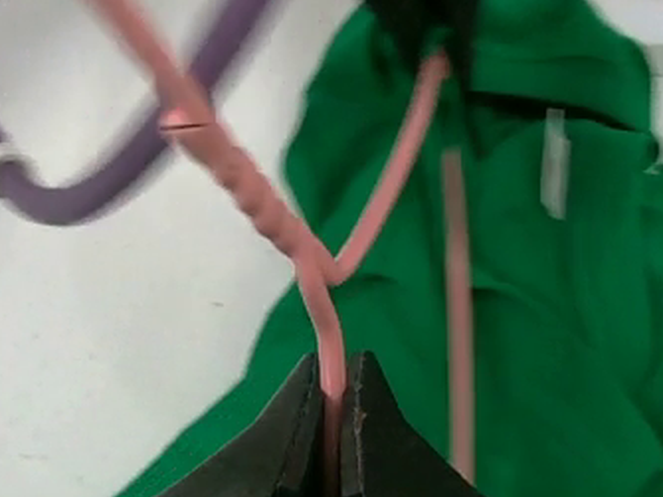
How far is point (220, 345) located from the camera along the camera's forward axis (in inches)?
12.36

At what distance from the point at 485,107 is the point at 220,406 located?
0.15 metres

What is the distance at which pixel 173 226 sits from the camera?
355mm

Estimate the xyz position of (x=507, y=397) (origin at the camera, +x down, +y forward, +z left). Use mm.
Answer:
(47, 245, -56)

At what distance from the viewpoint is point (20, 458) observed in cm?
29.9

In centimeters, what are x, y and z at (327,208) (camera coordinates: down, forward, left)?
(-1.4, 28.9, 0.1)

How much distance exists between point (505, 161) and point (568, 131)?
2.7cm

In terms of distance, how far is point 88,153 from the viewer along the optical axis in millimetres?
392

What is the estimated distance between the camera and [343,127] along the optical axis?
305 millimetres

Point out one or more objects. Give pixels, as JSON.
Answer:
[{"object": "hanger", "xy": [329, 331]}]

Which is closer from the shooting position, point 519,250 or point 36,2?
point 519,250

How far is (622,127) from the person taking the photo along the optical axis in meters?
0.29

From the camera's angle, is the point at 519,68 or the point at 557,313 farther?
the point at 519,68

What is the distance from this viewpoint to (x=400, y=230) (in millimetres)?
269

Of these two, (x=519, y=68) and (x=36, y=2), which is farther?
(x=36, y=2)

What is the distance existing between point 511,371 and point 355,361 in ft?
0.41

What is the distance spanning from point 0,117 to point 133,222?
0.379 feet

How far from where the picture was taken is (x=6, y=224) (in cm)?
37.1
